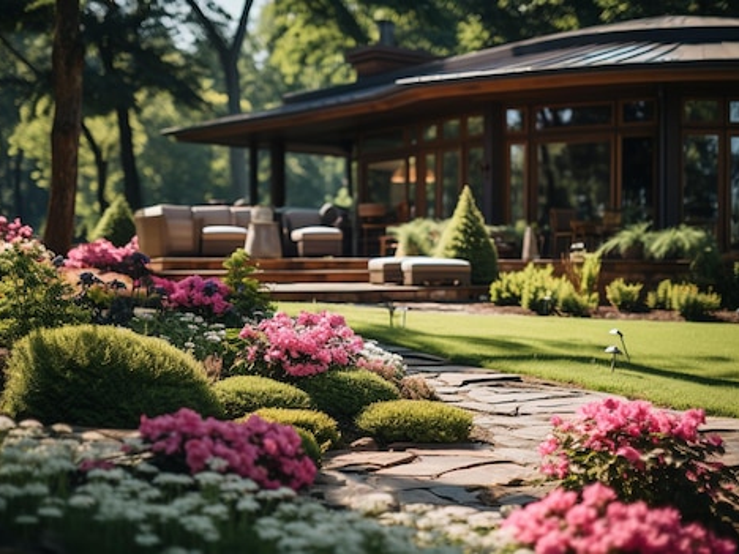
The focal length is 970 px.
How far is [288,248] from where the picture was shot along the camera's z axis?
19.3 m

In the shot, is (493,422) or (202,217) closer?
(493,422)

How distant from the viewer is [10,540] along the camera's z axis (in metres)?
2.94

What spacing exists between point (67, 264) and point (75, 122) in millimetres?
2626

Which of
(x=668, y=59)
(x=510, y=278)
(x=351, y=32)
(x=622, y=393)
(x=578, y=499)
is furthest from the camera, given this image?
(x=351, y=32)

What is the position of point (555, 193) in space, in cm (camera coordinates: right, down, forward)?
(345, -156, 1811)

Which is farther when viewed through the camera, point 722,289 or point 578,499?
point 722,289

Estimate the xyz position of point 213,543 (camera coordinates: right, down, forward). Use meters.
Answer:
(-0.51, 0.87, 3.16)

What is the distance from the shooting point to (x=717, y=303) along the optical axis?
12.6 m

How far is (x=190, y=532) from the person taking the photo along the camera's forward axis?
3338 millimetres

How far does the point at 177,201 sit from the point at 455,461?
44.0 meters

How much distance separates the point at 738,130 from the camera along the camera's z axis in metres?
17.1

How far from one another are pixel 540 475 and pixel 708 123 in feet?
44.0

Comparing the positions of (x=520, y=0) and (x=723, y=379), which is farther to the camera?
(x=520, y=0)

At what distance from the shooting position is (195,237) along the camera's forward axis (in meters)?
17.6

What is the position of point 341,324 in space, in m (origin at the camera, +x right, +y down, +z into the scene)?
(-0.21, 0.35, 7.20)

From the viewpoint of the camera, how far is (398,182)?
21.5 m

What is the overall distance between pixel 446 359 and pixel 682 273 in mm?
6445

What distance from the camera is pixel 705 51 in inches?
662

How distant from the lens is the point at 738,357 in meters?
9.00

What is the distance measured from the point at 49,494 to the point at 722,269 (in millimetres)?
11737

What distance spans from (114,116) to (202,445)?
37.7 m

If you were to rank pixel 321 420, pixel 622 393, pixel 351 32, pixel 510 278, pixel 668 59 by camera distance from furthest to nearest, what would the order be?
pixel 351 32
pixel 668 59
pixel 510 278
pixel 622 393
pixel 321 420
